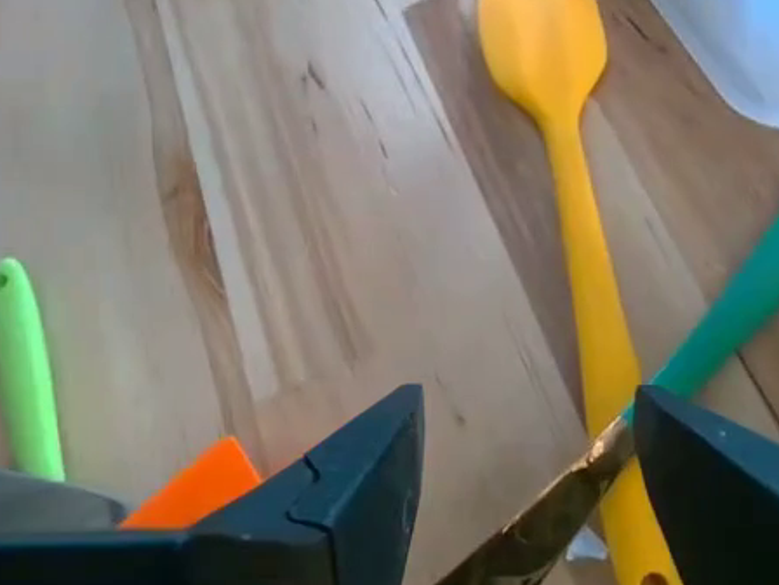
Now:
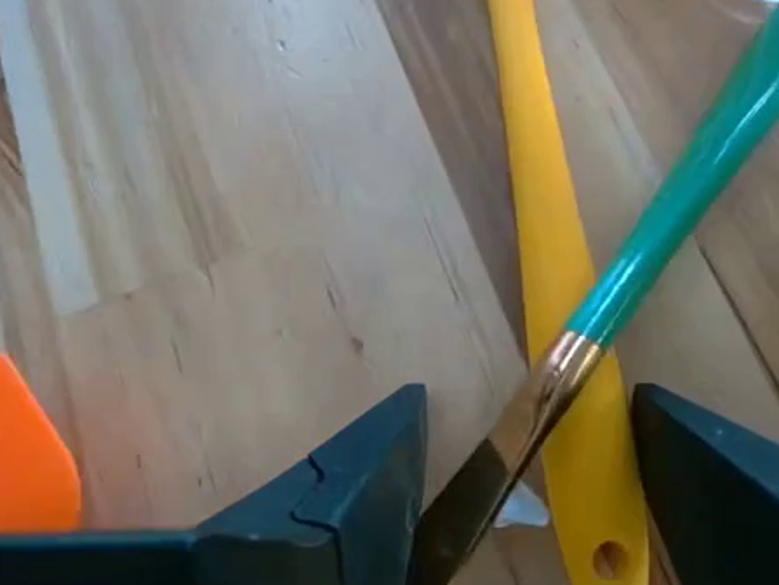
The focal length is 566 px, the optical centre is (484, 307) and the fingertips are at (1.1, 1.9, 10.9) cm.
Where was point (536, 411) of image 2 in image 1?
[589, 463]
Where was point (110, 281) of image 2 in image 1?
[286, 375]
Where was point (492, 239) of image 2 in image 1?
[556, 339]
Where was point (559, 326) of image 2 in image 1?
[613, 410]
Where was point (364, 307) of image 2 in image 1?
[464, 390]
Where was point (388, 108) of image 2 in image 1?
[474, 232]
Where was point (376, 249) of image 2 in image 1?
[471, 349]
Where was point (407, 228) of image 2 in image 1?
[493, 332]
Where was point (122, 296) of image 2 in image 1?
[294, 386]
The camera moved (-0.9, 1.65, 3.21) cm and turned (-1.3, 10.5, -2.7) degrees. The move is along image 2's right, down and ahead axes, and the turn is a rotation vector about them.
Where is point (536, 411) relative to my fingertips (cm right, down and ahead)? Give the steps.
In image 1: (589, 463)
Lens distortion: small
With the camera's turn undone = (589, 463) rotated by (1.3, -10.5, 2.7) degrees = (477, 449)
Parallax in x = 477 - 536 = -59 px
Pixels from centre = 477 - 484 = -7 px
Depth = (focal length * move right - pixels from centre * move ahead) / parallax = (566 * (-0.9) - (-7) * 3.21) / (-59) = (-509.4 - (-22.47)) / (-59) = -486.93 / (-59) = 8.3 cm
Right of the camera = (x - centre x) * depth / focal length = (536 - 484) * 8.3 / 566 = 0.8 cm
Down from the camera = (y - centre y) * depth / focal length = (411 - 307) * 8.3 / 566 = 1.5 cm
From the fingertips = (right, down, depth) - fingertips = (0.8, 1.5, 8.3) - (1.1, 1.9, 10.9) = (-0.3, -0.4, -2.6) cm
Between the fingers? maybe
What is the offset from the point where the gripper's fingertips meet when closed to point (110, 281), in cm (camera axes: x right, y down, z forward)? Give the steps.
In image 1: (286, 375)
Lens distortion: small
With the camera's turn undone = (286, 375) rotated by (1.3, -10.5, 2.7) degrees = (158, 355)
Parallax in y = 355 - 281 = 74 px
Pixels from centre = 355 - 307 = 48 px
Depth = (focal length * move down - pixels from centre * move ahead) / parallax = (566 * 1.65 - 48 * 3.21) / 74 = (933.9 - 154.08) / 74 = 779.82 / 74 = 10.5 cm
Right of the camera = (x - centre x) * depth / focal length = (110 - 484) * 10.5 / 566 = -6.9 cm
Down from the camera = (y - centre y) * depth / focal length = (281 - 307) * 10.5 / 566 = -0.5 cm
From the fingertips = (right, down, depth) - fingertips = (-6.9, -0.5, 10.5) - (1.1, 1.9, 10.9) = (-8.0, -2.4, -0.4) cm
Between the fingers? no
